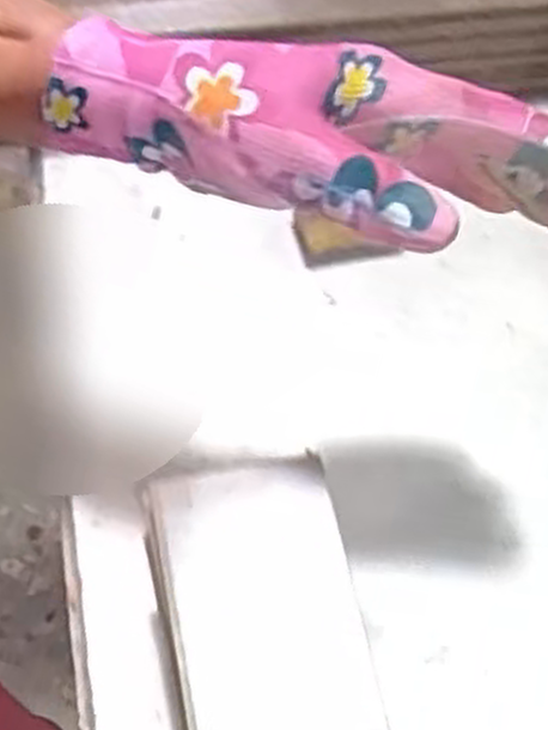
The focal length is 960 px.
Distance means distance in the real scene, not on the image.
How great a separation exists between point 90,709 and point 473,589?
197 millimetres

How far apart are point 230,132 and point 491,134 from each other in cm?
8.6

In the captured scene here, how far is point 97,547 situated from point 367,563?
0.454ft

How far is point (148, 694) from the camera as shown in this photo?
17.31 inches

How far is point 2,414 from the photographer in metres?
1.569

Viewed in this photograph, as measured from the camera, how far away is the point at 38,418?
157.8cm

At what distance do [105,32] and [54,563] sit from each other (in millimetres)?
1195

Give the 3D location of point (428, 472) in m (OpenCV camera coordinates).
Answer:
(0.083, 0.057, 0.504)

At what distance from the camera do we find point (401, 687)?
443mm

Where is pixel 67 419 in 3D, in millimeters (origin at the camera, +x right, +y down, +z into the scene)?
(-332, 92, 1583)

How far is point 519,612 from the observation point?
46.2 centimetres

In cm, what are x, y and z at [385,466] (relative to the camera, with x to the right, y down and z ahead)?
(6.0, 5.4, 50.5)

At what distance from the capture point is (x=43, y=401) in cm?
159.1

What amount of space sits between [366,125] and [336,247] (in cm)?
24.8

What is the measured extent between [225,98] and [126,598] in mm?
256

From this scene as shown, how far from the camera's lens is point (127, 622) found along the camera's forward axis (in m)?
0.462

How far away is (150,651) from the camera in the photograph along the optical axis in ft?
1.486

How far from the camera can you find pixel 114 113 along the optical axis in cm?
34.3
